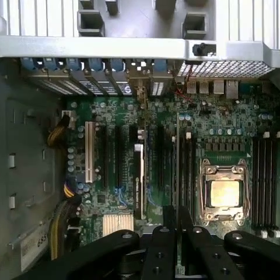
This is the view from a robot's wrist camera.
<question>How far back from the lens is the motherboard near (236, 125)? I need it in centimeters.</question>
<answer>about 33.6 cm</answer>
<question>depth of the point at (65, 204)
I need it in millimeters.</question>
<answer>about 268 mm</answer>
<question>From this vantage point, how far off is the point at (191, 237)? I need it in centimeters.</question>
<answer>about 9.9 cm</answer>
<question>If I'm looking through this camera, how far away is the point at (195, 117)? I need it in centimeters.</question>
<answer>about 33.7 cm</answer>
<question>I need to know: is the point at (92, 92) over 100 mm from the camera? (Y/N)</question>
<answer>Y</answer>
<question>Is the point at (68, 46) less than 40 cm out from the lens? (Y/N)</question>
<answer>Y</answer>
